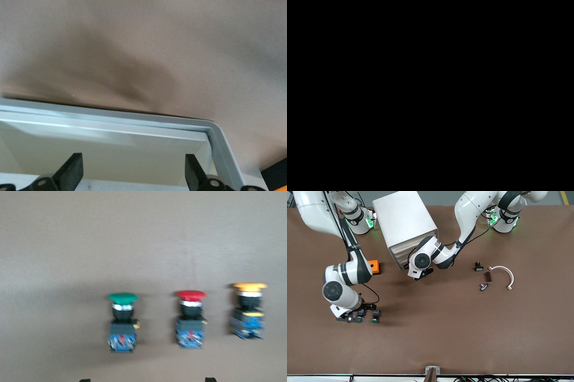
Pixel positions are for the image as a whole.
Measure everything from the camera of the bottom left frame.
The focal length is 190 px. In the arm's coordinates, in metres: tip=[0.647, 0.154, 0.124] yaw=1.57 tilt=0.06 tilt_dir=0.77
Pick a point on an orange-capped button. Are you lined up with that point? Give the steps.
Orange-capped button: at (248, 310)
Going straight down, the gripper lands at: (149, 338)
Gap right in the image ≈ 0.137 m
Gap up in the image ≈ 0.042 m
Image right, in the arm's axes = (cos(yaw), sin(yaw)) = (cos(1.57), sin(1.57)) = (0.001, 1.000)
Image up, in the arm's axes = (-sin(yaw), cos(yaw)) = (-1.000, 0.001)
Move = gap right × image right + gap up × image up = 0.137 × (0.001, 1.000) + 0.042 × (-1.000, 0.001) = (-0.042, 0.137) m
New position = tip + move = (0.647, 0.154) + (-0.042, 0.137) = (0.605, 0.291) m
Length of the move = √((-0.042)² + 0.137²) = 0.143 m
Lined up (within 0.02 m)? 0.143 ≥ 0.02, so no
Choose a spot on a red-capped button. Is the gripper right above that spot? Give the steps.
Red-capped button: at (190, 319)
Going straight down, the gripper lands at: (149, 338)
Gap right in the image ≈ 0.058 m
Gap up in the image ≈ 0.031 m
Image right, in the arm's axes = (cos(yaw), sin(yaw)) = (cos(1.57), sin(1.57)) = (0.001, 1.000)
Image up, in the arm's axes = (-sin(yaw), cos(yaw)) = (-1.000, 0.001)
Move = gap right × image right + gap up × image up = 0.058 × (0.001, 1.000) + 0.031 × (-1.000, 0.001) = (-0.031, 0.058) m
New position = tip + move = (0.647, 0.154) + (-0.031, 0.058) = (0.616, 0.212) m
Length of the move = √((-0.031)² + 0.058²) = 0.066 m
Lined up (within 0.02 m)? 0.066 ≥ 0.02, so no
